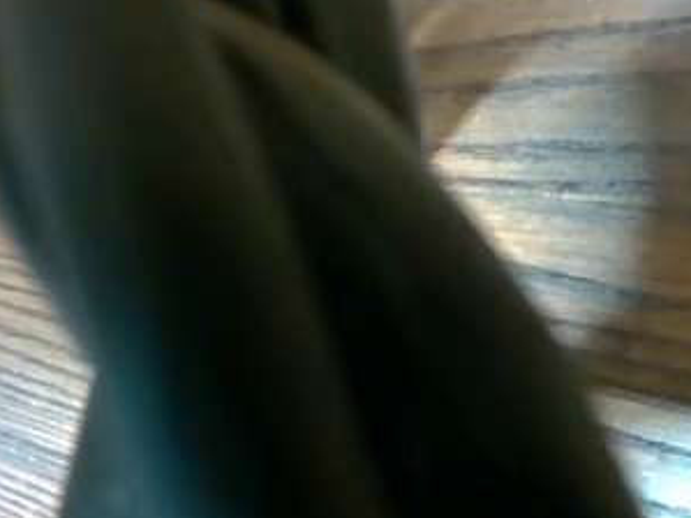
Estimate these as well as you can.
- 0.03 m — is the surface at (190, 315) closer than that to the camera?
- no
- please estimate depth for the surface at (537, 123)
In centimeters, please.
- 10.7 cm
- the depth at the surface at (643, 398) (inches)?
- 4.2 in
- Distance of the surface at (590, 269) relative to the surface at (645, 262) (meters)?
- 0.008 m
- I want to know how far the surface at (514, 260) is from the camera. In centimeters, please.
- 11.3 cm
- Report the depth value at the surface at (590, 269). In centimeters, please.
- 10.7 cm
